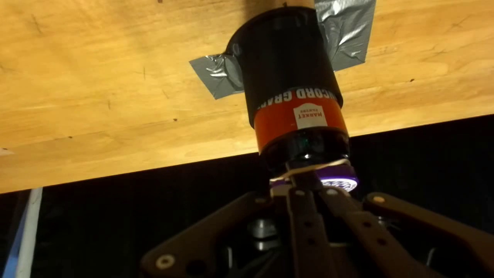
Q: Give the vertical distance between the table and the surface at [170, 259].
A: 0.174 meters
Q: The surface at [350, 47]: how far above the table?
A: 0.000 meters
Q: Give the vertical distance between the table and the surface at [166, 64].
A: 0.000 meters
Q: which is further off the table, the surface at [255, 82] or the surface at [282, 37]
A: the surface at [255, 82]
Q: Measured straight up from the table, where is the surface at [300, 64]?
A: 0.047 meters
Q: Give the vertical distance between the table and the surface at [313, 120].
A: 0.095 meters
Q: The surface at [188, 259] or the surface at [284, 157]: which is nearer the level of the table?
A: the surface at [284, 157]
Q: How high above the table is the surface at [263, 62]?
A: 0.037 meters
